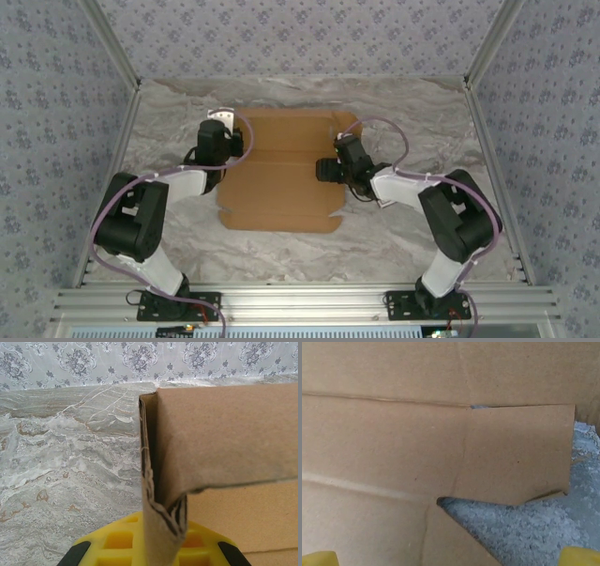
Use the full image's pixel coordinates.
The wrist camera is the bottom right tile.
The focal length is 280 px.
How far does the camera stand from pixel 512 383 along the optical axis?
0.123 metres

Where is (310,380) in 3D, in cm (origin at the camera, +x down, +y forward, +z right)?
(-4.2, 15.6, -8.1)

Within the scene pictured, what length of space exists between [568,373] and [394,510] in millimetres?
102

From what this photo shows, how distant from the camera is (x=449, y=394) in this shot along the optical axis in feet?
0.462

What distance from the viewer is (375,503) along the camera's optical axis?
0.476ft

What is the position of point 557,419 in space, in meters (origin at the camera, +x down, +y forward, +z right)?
(-0.016, 0.131, 0.050)

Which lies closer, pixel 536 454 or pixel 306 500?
pixel 536 454

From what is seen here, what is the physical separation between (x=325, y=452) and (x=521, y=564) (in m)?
0.122

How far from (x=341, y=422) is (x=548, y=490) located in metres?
0.121

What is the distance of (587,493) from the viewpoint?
0.413ft

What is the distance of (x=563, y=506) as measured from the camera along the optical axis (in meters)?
0.126

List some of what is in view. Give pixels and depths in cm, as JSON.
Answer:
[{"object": "notch", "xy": [502, 521], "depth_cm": 13.0}]

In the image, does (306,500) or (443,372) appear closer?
(443,372)

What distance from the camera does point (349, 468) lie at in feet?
0.507

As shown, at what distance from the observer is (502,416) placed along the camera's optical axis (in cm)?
14.1

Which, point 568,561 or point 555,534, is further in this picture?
point 555,534

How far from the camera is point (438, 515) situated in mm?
136

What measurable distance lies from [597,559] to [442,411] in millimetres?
101
